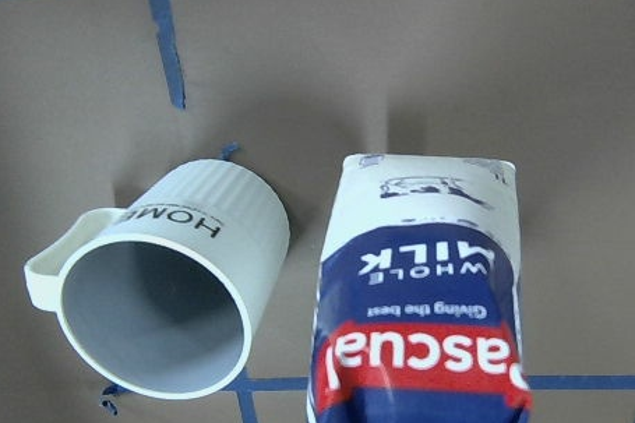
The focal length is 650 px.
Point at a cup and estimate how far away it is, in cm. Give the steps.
Location: (158, 288)
Edge pixels: (84, 359), (276, 197)
Apparent size = sqrt((276 - 84)^2 + (359 - 197)^2) = 251 px
Actual size: about 11.9 cm
Depth = focal length * actual size / apparent size = 650 * 11.9 / 251 = 30.8 cm
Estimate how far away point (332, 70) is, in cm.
31.0
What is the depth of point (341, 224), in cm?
20.4
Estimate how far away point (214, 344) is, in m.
0.316
